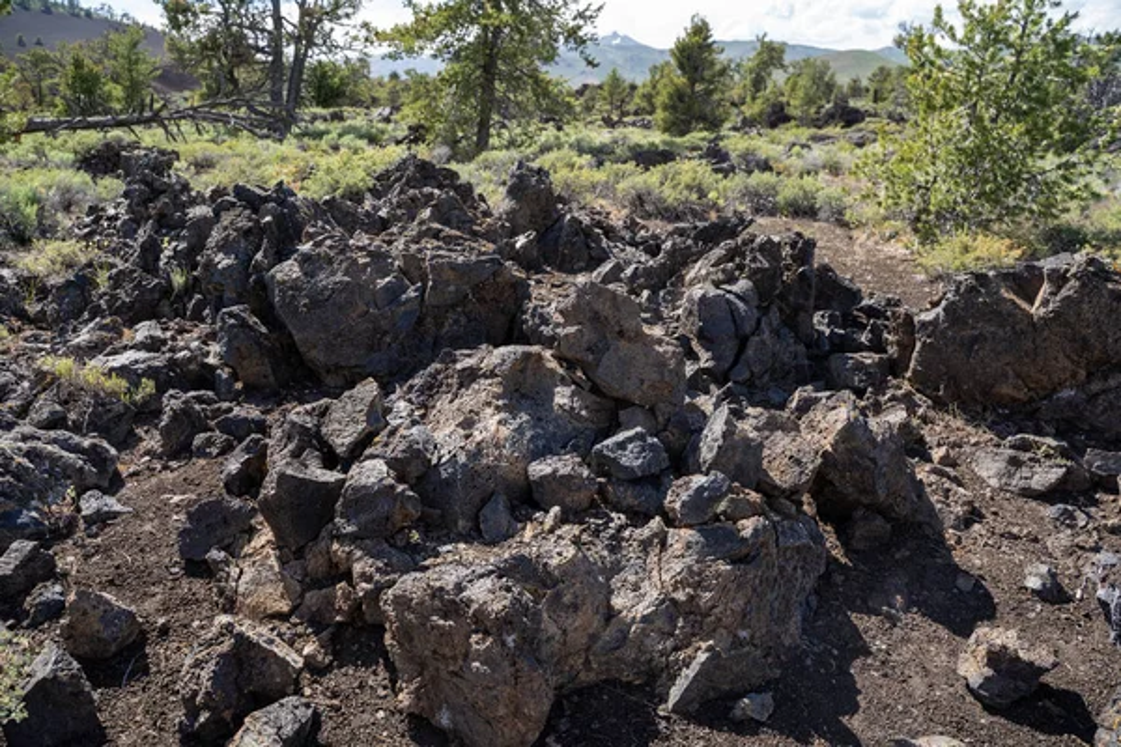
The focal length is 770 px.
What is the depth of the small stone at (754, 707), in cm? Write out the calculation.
Edges: (732, 707), (774, 707)
Real size ≈ 20.6 cm
Size in the image = 774 - 732 = 42 px
Distance = focal length × real size / size in the image = 770 × 20.6 / 42 = 377.7 cm
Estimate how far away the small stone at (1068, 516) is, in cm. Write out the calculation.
Edges: (1047, 510), (1089, 521)
Real size ≈ 31.7 cm
Size in the image = √((1089 - 1047)² + (521 - 510)²) = 43 px
Distance = focal length × real size / size in the image = 770 × 31.7 / 43 = 567.7 cm
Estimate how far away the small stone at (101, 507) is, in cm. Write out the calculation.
Edges: (78, 509), (131, 509)
Real size ≈ 32.6 cm
Size in the image = 131 - 78 = 53 px
Distance = focal length × real size / size in the image = 770 × 32.6 / 53 = 473.6 cm
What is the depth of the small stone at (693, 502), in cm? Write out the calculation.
Edges: (666, 494), (729, 494)
Real size ≈ 34.7 cm
Size in the image = 729 - 666 = 63 px
Distance = focal length × real size / size in the image = 770 × 34.7 / 63 = 424.1 cm
